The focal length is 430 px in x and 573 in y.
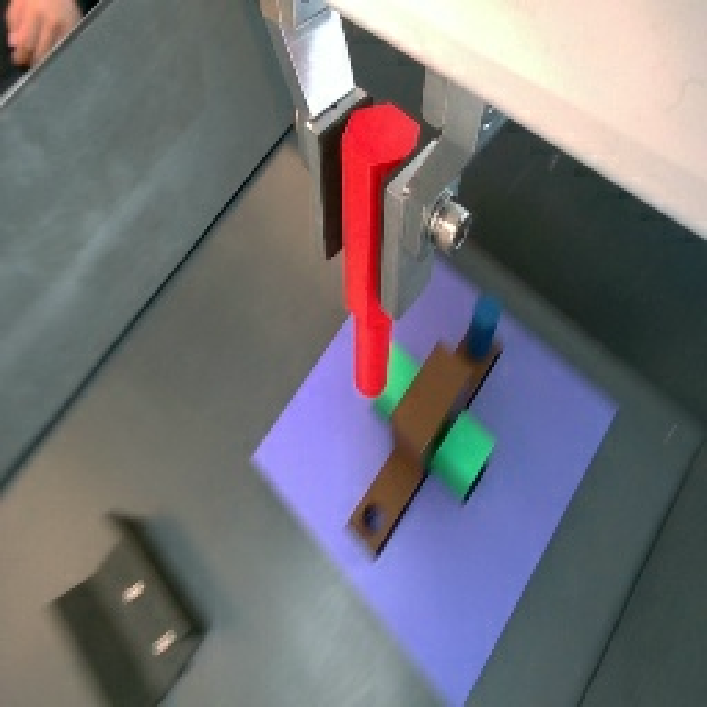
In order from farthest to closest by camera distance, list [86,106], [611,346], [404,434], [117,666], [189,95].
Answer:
[189,95], [86,106], [611,346], [117,666], [404,434]

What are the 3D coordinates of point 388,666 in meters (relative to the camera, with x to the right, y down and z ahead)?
(0.037, 0.208, 0.378)

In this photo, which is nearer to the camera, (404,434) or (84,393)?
(404,434)

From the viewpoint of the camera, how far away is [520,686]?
36.1 cm

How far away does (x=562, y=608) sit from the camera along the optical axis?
37.4cm

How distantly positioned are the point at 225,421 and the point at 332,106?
384 mm

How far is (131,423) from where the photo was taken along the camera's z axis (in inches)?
19.00

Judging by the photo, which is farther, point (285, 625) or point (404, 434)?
point (285, 625)

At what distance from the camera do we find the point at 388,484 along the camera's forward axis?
0.363 m

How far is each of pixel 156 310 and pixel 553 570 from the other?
1.569 ft

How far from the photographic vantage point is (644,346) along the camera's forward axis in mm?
399

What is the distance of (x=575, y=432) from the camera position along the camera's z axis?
364mm

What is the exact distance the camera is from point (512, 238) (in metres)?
0.451

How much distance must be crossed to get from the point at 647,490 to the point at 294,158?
1.582ft

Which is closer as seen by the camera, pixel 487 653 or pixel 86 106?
pixel 487 653

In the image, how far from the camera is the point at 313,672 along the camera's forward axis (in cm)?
38.4

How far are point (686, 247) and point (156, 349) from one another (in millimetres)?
520

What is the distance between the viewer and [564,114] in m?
0.066

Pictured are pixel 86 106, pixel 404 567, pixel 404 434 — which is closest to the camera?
pixel 404 434

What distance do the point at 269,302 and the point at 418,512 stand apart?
0.254m

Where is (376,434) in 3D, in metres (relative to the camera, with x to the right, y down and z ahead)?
(0.028, 0.055, 0.388)

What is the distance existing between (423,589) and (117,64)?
52.5cm

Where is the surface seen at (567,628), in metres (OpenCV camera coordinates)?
(0.192, 0.179, 0.369)
